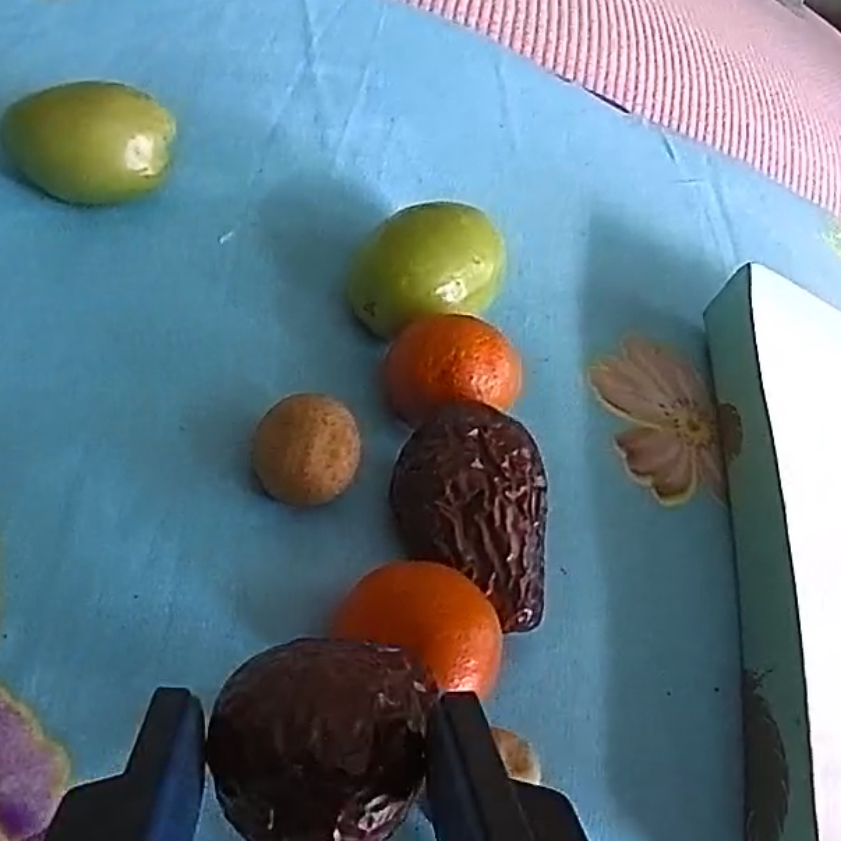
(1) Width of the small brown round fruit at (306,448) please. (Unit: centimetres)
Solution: Around 2.6 centimetres across.
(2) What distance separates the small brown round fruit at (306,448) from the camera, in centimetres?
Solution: Estimated at 19.1 centimetres.
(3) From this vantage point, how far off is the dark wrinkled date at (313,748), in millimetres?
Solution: Around 114 millimetres.
